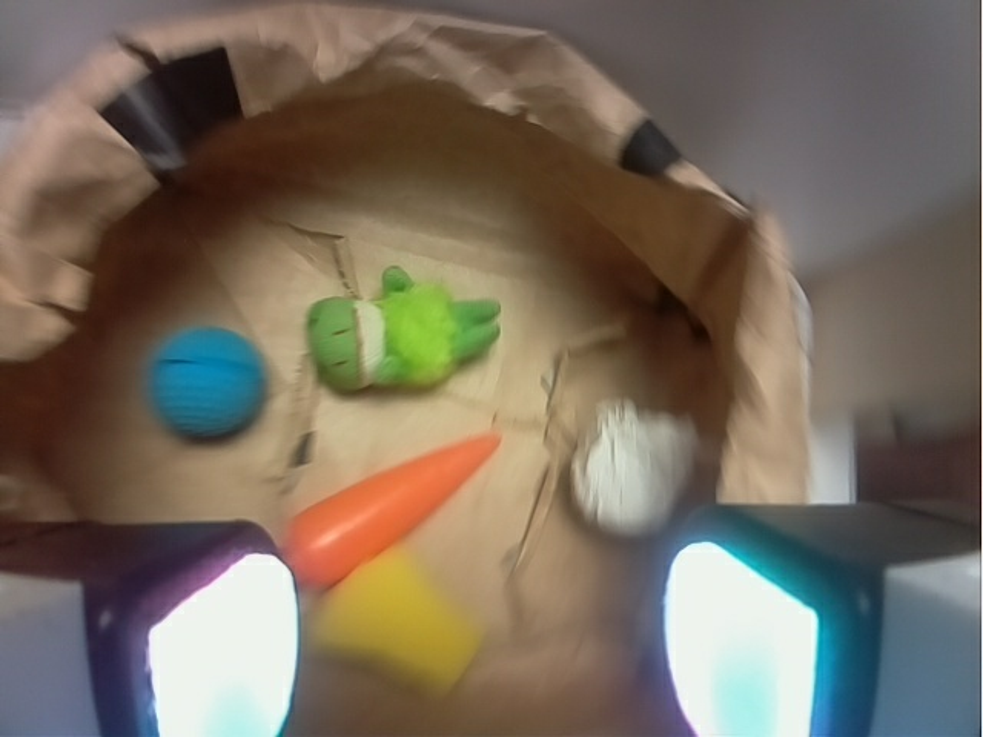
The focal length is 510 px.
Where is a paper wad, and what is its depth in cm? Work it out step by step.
Pixel: (630, 459)
Opposite edges: (612, 534), (650, 412)
Size in pixels = √((650 − 612)² + (534 − 412)²) = 128 px
Real size ≈ 4.9 cm
Distance = focal length × real size / size in pixels = 510 × 4.9 / 128 = 19.5 cm
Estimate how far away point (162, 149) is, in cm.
14.1
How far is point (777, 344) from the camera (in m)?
0.14
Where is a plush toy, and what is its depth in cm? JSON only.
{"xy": [401, 337], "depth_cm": 20.2}
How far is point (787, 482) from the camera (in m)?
0.14
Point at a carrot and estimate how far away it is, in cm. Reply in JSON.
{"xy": [393, 504], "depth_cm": 20.2}
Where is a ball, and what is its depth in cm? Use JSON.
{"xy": [209, 381], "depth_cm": 17.9}
